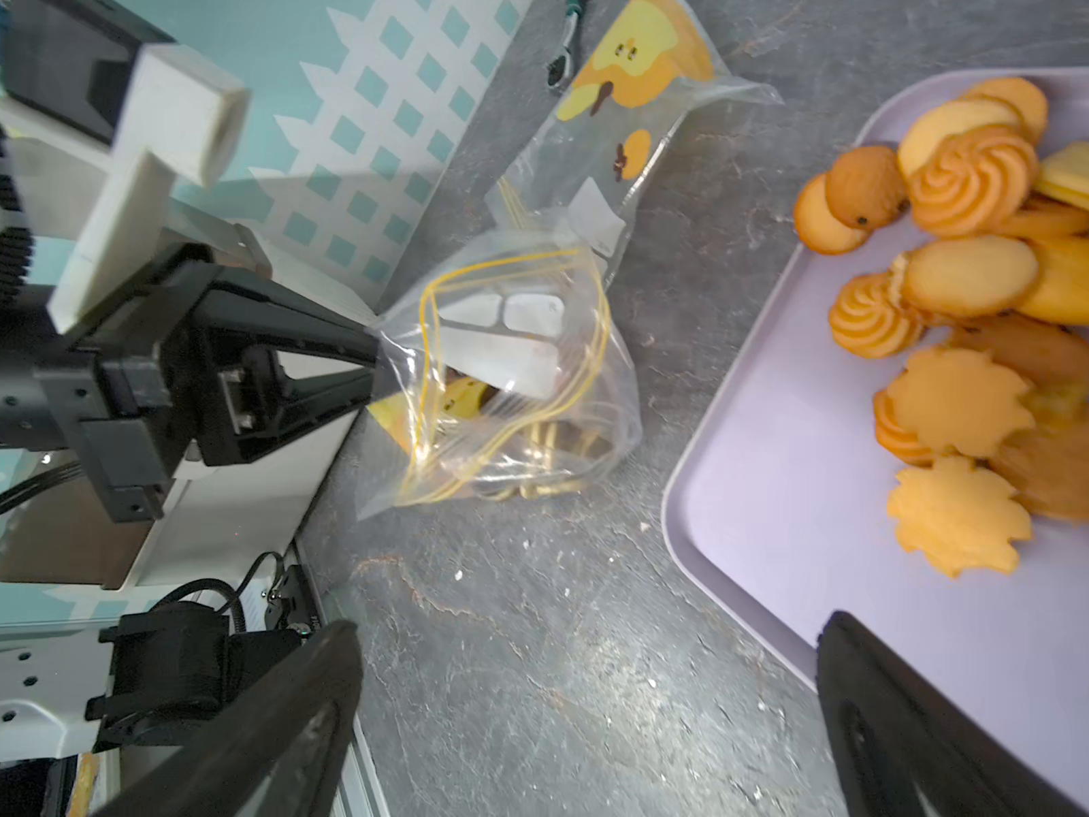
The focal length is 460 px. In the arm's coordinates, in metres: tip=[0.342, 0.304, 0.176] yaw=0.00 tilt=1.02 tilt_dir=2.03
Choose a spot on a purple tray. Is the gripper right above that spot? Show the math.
Purple tray: at (1076, 662)
Going straight down, the gripper lands at: (779, 630)
Error right in the image ≈ 0.098 m
Error up in the image ≈ -0.006 m
Image right, in the arm's axes = (cos(yaw), sin(yaw)) = (cos(0.00), sin(0.00)) = (1.000, 0.000)
Image up, in the arm's axes = (-sin(yaw), cos(yaw)) = (0.000, 1.000)
Move = error right * image right + error up * image up = 0.098 * (1.000, 0.000) + (-0.006) * (0.000, 1.000) = (0.098, -0.006) m
Goal = tip + move = (0.342, 0.304) + (0.098, -0.006) = (0.440, 0.298) m
Length of the move = sqrt(0.098^2 + (-0.006)^2) = 0.098 m
Lined up (within 0.02 m)? 0.098 >= 0.02, so no
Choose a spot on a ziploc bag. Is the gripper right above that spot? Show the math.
Ziploc bag: at (654, 72)
Going straight down, the gripper lands at: (779, 630)
Error right in the image ≈ -0.015 m
Error up in the image ≈ 0.297 m
Image right, in the arm's axes = (cos(yaw), sin(yaw)) = (cos(0.00), sin(0.00)) = (1.000, 0.000)
Image up, in the arm's axes = (-sin(yaw), cos(yaw)) = (0.000, 1.000)
Move = error right * image right + error up * image up = -0.015 * (1.000, 0.000) + 0.297 * (0.000, 1.000) = (-0.015, 0.297) m
Goal = tip + move = (0.342, 0.304) + (-0.015, 0.297) = (0.327, 0.601) m
Length of the move = sqrt((-0.015)^2 + 0.297^2) = 0.297 m
Lined up (within 0.02 m)? 0.297 >= 0.02, so no
